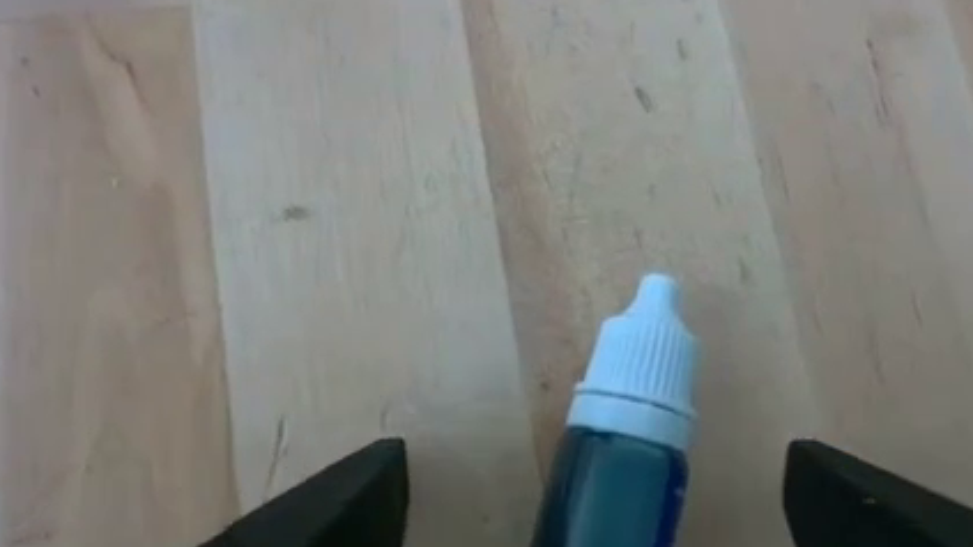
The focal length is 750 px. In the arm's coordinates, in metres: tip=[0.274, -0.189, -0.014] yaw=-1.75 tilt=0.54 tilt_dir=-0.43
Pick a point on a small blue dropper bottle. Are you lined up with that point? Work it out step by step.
Small blue dropper bottle: pixel (615, 492)
Where the gripper would land: (602, 467)
Offset right in the image ≈ -0.001 m
Offset up in the image ≈ -0.003 m
Image right, in the arm's axes = (cos(yaw), sin(yaw)) = (cos(-1.75), sin(-1.75)) = (-0.178, -0.984)
Image up, in the arm's axes = (-sin(yaw), cos(yaw)) = (0.984, -0.178)
Move = offset right * image right + offset up * image up = -0.001 * (-0.178, -0.984) + (-0.003) * (0.984, -0.178) = (-0.003, 0.002) m
Goal = tip + move = (0.274, -0.189) + (-0.003, 0.002) = (0.271, -0.187) m
Length of the move = sqrt((-0.003)^2 + 0.002^2) = 0.004 m
Lined up (within 0.02 m)? 0.004 < 0.02, so yes
